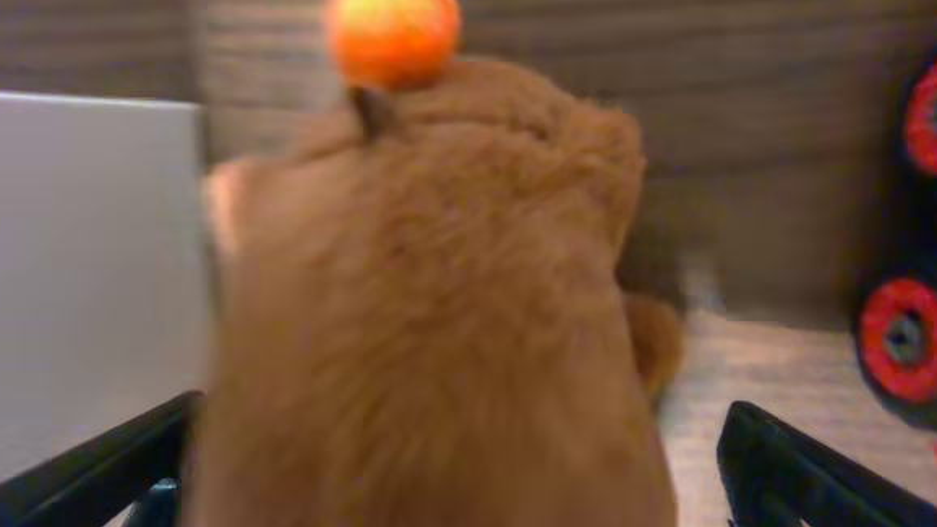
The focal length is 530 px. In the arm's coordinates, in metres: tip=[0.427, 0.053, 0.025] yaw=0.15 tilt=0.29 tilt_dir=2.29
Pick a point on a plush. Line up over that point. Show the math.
Plush: pixel (433, 331)
Going straight down, the gripper lands at: (485, 364)
Offset right in the image ≈ -0.003 m
Offset up in the image ≈ 0.024 m
Image right, in the arm's axes = (cos(yaw), sin(yaw)) = (cos(0.15), sin(0.15)) = (0.989, 0.149)
Image up, in the arm's axes = (-sin(yaw), cos(yaw)) = (-0.149, 0.989)
Move = offset right × image right + offset up × image up = -0.003 × (0.989, 0.149) + 0.024 × (-0.149, 0.989) = (-0.007, 0.023) m
New position = tip + move = (0.427, 0.053) + (-0.007, 0.023) = (0.420, 0.076) m
Length of the move = √((-0.007)² + 0.023²) = 0.024 m
Lined up before moving (within 0.02 m)? 0.024 ≥ 0.02, so no
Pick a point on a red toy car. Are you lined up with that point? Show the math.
Red toy car: pixel (929, 282)
Going straight down, the gripper lands at: (485, 364)
Offset right in the image ≈ 0.082 m
Offset up in the image ≈ 0.029 m
Image right, in the arm's axes = (cos(yaw), sin(yaw)) = (cos(0.15), sin(0.15)) = (0.989, 0.149)
Image up, in the arm's axes = (-sin(yaw), cos(yaw)) = (-0.149, 0.989)
Move = offset right × image right + offset up × image up = 0.082 × (0.989, 0.149) + 0.029 × (-0.149, 0.989) = (0.077, 0.041) m
New position = tip + move = (0.427, 0.053) + (0.077, 0.041) = (0.504, 0.094) m
Length of the move = √(0.077² + 0.041²) = 0.087 m
Lined up (within 0.02 m)? 0.087 ≥ 0.02, so no
